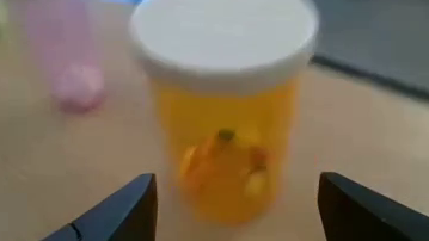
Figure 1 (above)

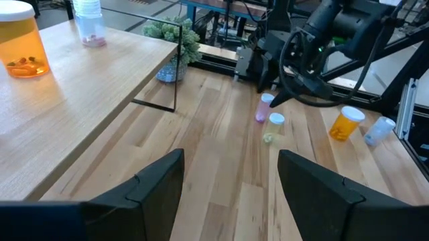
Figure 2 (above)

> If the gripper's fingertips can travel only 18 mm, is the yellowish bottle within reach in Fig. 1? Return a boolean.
false
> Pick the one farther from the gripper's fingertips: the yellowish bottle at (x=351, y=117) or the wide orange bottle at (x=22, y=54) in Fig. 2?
yellowish bottle
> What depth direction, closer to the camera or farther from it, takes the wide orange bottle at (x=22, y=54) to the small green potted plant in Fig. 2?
farther
